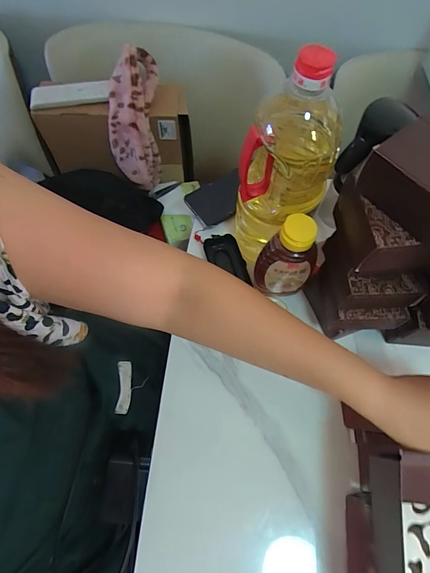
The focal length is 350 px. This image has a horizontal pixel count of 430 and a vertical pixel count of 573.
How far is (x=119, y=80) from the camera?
1.939ft

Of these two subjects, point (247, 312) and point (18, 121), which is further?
point (18, 121)

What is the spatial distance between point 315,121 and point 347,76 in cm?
42.7

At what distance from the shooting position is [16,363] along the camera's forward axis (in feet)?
0.816

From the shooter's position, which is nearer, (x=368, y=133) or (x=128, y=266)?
(x=128, y=266)

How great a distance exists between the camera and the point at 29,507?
13.39 inches

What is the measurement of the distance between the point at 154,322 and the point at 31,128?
26.10 inches

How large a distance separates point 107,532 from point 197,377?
0.724ft

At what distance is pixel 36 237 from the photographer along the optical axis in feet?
0.806

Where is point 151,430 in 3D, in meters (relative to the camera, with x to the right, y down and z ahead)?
(-0.090, 0.206, 0.495)

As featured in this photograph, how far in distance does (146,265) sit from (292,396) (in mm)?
291

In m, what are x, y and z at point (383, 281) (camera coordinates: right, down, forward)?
(0.187, -0.006, 0.382)

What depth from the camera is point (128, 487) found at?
1.343 feet

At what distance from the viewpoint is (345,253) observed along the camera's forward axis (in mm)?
424

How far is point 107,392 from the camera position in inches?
17.67

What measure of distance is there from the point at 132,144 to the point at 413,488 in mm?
628

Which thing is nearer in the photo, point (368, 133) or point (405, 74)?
point (368, 133)

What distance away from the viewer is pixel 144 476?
40.3 cm

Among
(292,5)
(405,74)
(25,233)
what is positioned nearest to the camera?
(25,233)

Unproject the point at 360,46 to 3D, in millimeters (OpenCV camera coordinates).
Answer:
(265, -436, 627)

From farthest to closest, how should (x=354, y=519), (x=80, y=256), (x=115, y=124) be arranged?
(x=115, y=124) → (x=354, y=519) → (x=80, y=256)

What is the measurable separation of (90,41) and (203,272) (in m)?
0.522

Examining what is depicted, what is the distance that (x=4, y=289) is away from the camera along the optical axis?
255 millimetres
